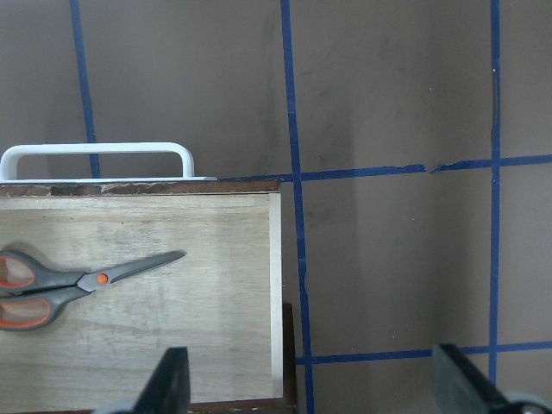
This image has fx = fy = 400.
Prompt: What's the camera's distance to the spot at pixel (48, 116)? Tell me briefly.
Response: About 48.0 cm from the camera.

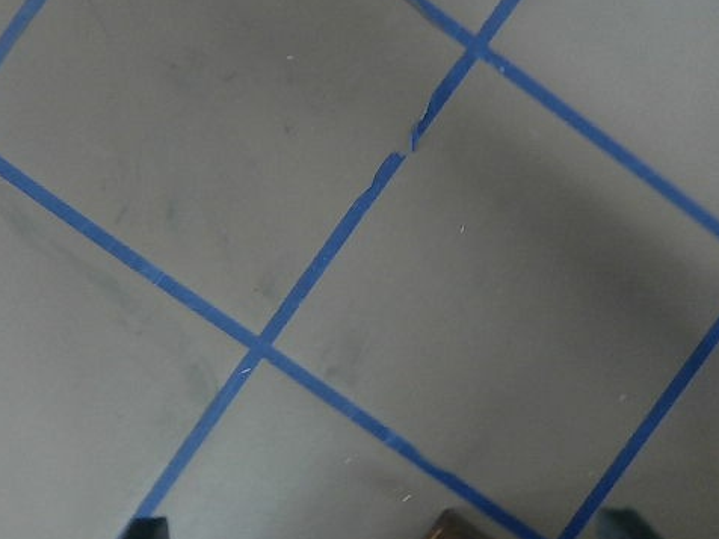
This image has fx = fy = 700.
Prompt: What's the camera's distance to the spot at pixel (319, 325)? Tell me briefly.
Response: About 44.9 cm from the camera.

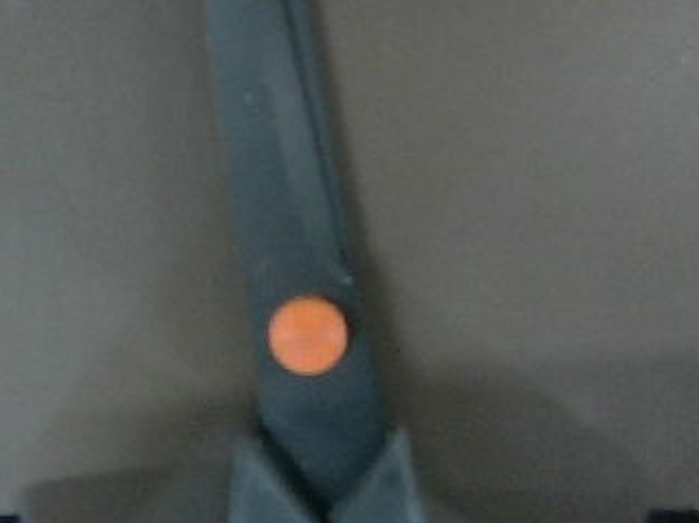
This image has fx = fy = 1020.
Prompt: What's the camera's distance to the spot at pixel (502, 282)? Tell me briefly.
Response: About 14.1 cm from the camera.

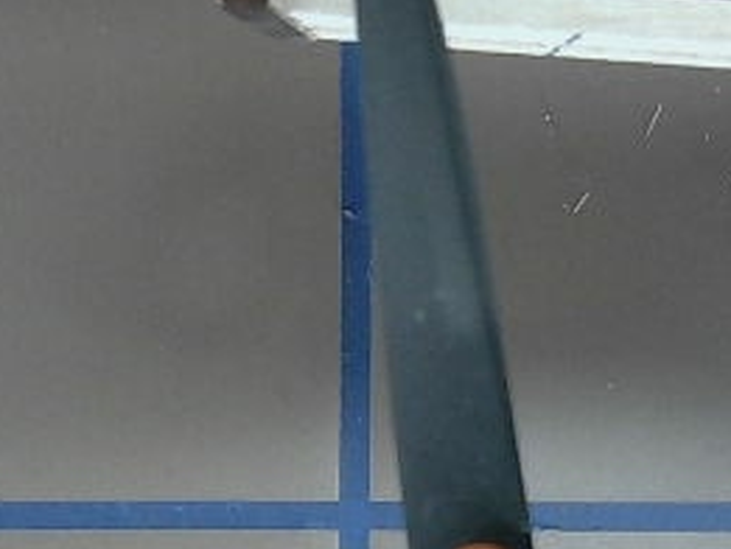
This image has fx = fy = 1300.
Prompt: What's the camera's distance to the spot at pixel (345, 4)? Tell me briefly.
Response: About 26.1 cm from the camera.

